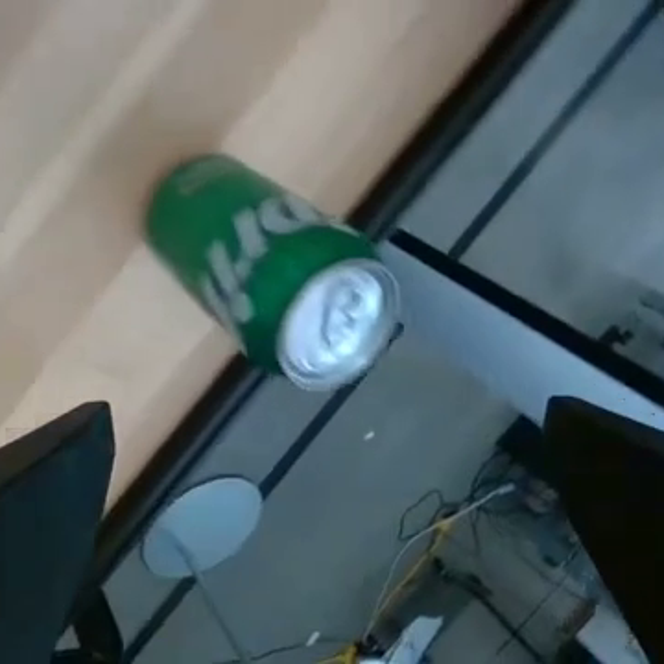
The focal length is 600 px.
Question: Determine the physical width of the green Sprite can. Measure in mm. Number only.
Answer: 57

